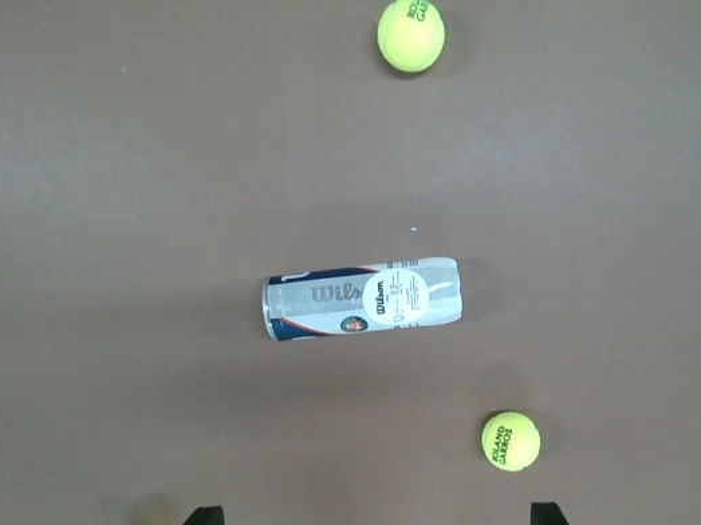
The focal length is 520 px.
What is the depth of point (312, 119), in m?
0.578
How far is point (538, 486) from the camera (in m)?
0.668
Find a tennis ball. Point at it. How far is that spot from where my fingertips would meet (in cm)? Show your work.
Where the fingertips would meet: pixel (379, 512), depth: about 16.4 cm
Tennis ball: pixel (412, 32), depth: about 50.3 cm
Ahead = object depth - fingertip depth = 50.3 - 16.4 = 33.9 cm
Right of the fingertips: about 1.0 cm
Down from the fingertips: about -34.4 cm
Distance = sqrt(ahead^2 + right^2 + down^2) = sqrt(33.9^2 + 1.0^2 + (-34.4)^2) = 48.3 cm
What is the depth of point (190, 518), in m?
0.146
